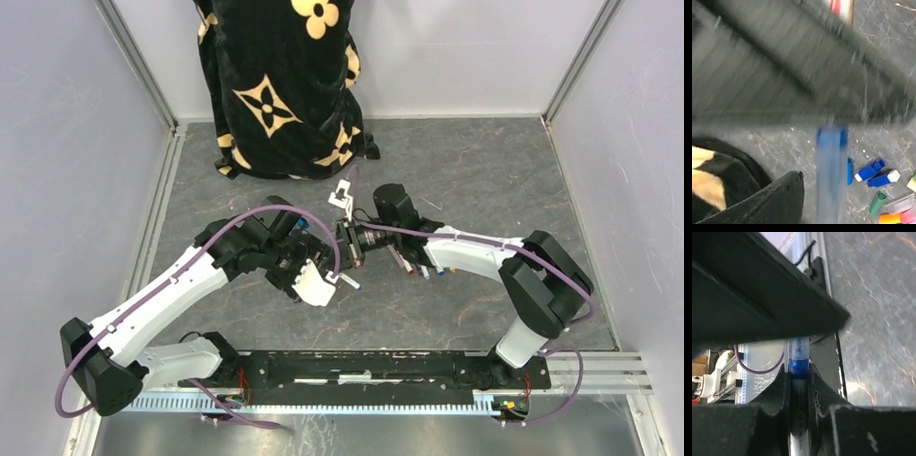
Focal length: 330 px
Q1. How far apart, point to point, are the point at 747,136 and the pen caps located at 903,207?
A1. 0.240 m

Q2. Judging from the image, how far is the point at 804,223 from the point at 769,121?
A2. 0.406 m

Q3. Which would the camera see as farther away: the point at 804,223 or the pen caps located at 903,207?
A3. the point at 804,223

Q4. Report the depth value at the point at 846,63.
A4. 0.108 m

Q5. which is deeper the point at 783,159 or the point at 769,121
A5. the point at 783,159

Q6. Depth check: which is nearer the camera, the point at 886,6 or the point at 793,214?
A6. the point at 793,214

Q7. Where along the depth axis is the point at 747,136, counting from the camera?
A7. 0.483 m

